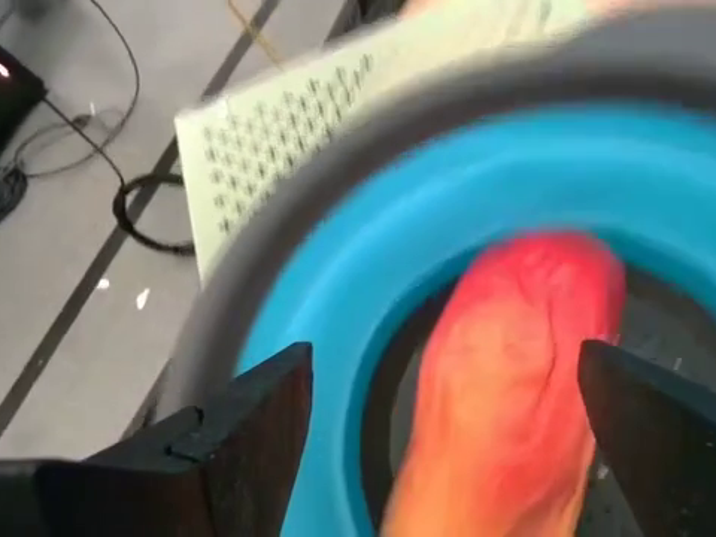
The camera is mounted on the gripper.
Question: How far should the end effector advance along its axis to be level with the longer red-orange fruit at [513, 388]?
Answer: Approximately 1.2 cm

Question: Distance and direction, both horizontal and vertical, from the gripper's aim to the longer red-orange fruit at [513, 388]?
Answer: Right by 2.0 cm, then down by 1.6 cm

